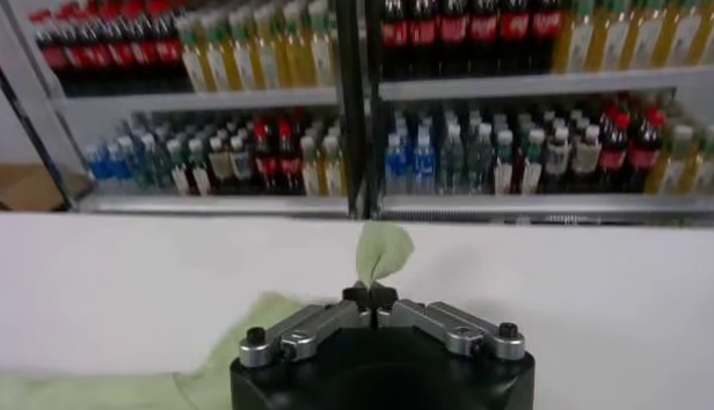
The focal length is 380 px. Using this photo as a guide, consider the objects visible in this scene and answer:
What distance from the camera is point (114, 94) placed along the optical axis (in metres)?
1.119

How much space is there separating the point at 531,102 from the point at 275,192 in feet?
2.779

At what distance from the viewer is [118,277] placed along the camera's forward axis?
32.6 centimetres

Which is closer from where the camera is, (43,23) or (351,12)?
(351,12)

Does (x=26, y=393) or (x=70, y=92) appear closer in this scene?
(x=26, y=393)

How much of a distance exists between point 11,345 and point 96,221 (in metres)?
0.154

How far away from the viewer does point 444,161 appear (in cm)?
107.8

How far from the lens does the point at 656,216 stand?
0.998 meters

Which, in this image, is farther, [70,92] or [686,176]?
[70,92]

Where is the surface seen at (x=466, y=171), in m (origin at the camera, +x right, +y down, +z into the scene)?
(0.314, -0.094, 1.096)

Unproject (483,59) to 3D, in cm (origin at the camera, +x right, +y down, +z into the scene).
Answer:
(32.1, -36.7, 96.8)

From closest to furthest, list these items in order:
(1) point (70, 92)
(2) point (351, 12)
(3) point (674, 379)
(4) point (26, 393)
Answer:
(3) point (674, 379)
(4) point (26, 393)
(2) point (351, 12)
(1) point (70, 92)

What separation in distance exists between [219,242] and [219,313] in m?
0.086

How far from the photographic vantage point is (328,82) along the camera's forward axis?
102.9 cm

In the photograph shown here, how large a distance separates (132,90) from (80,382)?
3.569 ft

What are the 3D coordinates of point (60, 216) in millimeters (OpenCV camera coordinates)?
(-326, 12, 417)

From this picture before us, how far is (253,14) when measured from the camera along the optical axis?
3.307 ft

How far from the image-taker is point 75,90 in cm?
115.0

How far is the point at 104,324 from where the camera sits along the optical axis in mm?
283

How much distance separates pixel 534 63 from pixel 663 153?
42.3 centimetres

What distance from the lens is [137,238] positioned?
37.1 centimetres

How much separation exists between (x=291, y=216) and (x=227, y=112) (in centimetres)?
48.8

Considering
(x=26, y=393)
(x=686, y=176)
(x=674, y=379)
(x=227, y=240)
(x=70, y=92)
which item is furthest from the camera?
(x=70, y=92)
